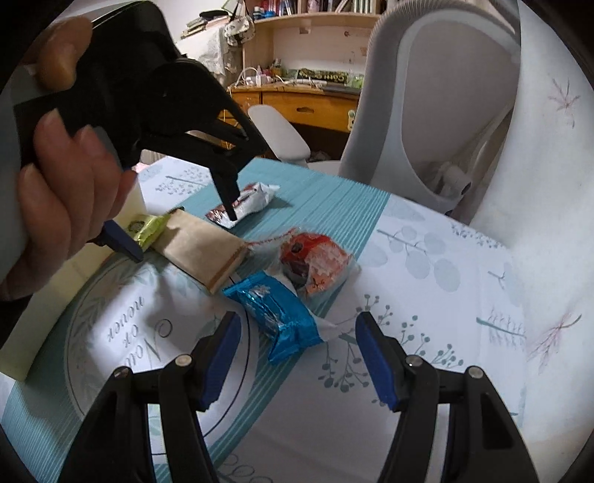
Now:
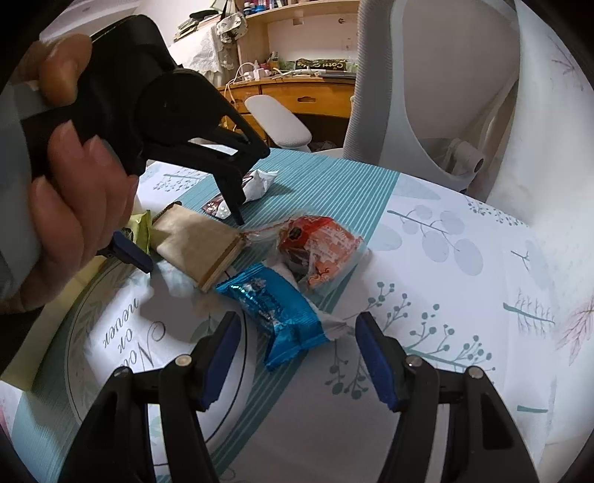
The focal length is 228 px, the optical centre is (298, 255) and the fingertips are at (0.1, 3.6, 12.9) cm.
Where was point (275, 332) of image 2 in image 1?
[279, 332]
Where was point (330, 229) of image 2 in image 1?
[327, 246]
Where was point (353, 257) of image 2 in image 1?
[344, 271]
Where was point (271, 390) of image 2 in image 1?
[271, 383]
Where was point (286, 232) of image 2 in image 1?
[287, 246]
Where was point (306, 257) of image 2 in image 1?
[305, 269]
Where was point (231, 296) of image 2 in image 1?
[237, 300]
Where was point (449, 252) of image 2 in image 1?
[429, 270]
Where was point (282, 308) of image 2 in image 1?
[285, 312]
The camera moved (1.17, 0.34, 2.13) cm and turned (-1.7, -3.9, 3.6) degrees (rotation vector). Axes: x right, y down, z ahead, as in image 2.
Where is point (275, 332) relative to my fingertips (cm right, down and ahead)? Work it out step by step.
Match in image 1: (279, 332)
Lens distortion: small
Corrected for the turn = (279, 332) rotated by (1.7, 3.9, -3.6) degrees = (299, 325)
Parallax in x = 299 - 275 = 24 px
Pixels from centre = 299 - 298 = 1 px
Depth = (focal length · move right - pixels from centre · move ahead) / parallax = (228 · 1.17 - 1 · 2.13) / 24 = (266.76 - 2.13) / 24 = 264.63 / 24 = 11.0 cm
Right of the camera ≈ -1.1 cm
Down from the camera ≈ 3.9 cm
From the fingertips = (right, down, depth) - fingertips = (-1.1, 3.9, 11.0) - (0.1, 3.6, 12.9) = (-1.2, 0.3, -1.9) cm
If I closed now, would that point be between the fingertips? yes
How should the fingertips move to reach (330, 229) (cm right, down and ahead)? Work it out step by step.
Match in image 1: (327, 246)
Lens distortion: small
Corrected for the turn = (327, 246) rotated by (1.7, 3.9, -3.6) degrees = (342, 237)
Parallax in x = 342 - 330 = 12 px
Pixels from centre = 342 - 298 = 44 px
Depth = (focal length · move right - pixels from centre · move ahead) / parallax = (228 · 1.17 - 44 · 2.13) / 12 = (266.76 - 93.72) / 12 = 173.04 / 12 = 14.4 cm
Right of the camera = (x - centre x) · depth / focal length = (330 - 298) · 14.4 / 228 = 2.0 cm
Down from the camera = (y - centre y) · depth / focal length = (229 - 255) · 14.4 / 228 = -1.6 cm
From the fingertips = (right, down, depth) - fingertips = (2.0, -1.6, 14.4) - (0.1, 3.6, 12.9) = (1.9, -5.2, 1.5) cm
If I closed now, would that point be between the fingertips? no
